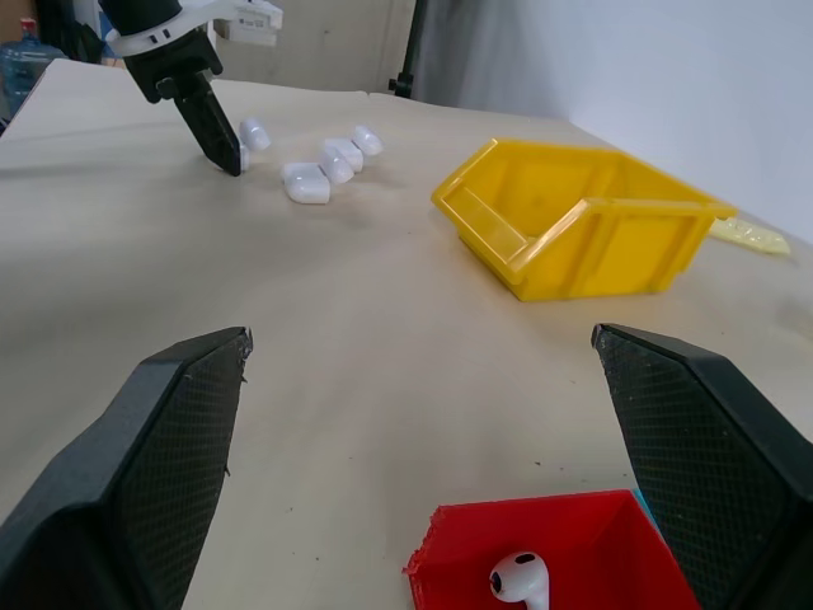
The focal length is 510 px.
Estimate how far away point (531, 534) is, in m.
0.16
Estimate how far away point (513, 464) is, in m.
0.21
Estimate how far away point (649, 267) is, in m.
0.34
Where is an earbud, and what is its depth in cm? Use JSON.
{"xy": [521, 578], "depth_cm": 15.4}
